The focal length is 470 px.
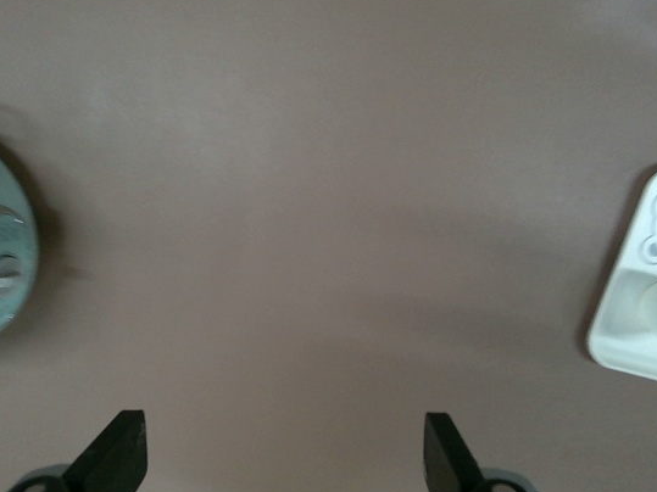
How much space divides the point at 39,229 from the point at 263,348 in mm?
278

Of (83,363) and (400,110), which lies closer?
(400,110)

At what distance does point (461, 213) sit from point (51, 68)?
448 millimetres

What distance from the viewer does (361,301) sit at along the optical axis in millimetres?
511

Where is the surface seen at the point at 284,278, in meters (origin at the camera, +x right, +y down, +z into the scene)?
(-0.048, 0.035, 0.509)

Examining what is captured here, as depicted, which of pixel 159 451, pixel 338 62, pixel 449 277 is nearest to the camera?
pixel 338 62

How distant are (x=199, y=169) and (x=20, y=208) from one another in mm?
179

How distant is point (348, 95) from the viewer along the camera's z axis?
0.479 meters

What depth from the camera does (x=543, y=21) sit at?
46.6cm

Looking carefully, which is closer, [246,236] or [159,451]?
[246,236]

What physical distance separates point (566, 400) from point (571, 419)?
0.025 meters

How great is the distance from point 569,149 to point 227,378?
437 millimetres

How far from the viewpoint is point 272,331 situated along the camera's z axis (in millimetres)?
518

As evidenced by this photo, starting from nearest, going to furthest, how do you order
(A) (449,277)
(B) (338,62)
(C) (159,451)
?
(B) (338,62) → (A) (449,277) → (C) (159,451)

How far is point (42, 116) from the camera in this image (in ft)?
1.594

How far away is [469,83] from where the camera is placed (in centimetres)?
47.6

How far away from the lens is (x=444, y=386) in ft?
1.723

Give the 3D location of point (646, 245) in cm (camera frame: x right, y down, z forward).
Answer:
(32.8, -0.1, 49.3)

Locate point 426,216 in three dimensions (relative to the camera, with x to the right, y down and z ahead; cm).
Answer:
(10.1, -3.1, 49.7)

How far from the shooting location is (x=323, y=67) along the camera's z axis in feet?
1.558

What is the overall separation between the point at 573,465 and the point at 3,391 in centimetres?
66.8

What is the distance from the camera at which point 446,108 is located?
1.574 ft

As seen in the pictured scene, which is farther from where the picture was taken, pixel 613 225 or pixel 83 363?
pixel 83 363
